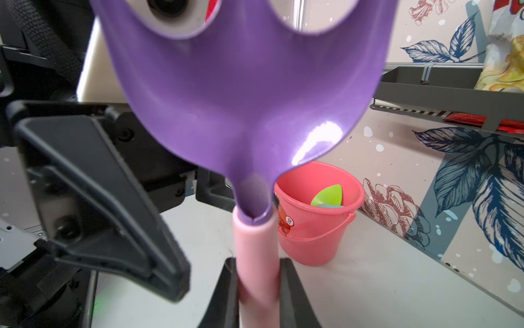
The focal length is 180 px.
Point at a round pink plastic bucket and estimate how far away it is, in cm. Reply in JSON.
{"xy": [312, 229], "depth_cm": 38.2}
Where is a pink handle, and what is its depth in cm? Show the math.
Location: (264, 304)
Edge pixels: (236, 268), (279, 266)
Size in the image = sqrt((279 - 236)^2 + (268 - 266)^2) = 43 px
Real size ≈ 1.8 cm
Depth = focal length * real size / size in the image = 180 * 1.8 / 43 = 7.5 cm
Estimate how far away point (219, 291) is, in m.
0.07
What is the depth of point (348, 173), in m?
0.47
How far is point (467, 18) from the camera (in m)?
0.40
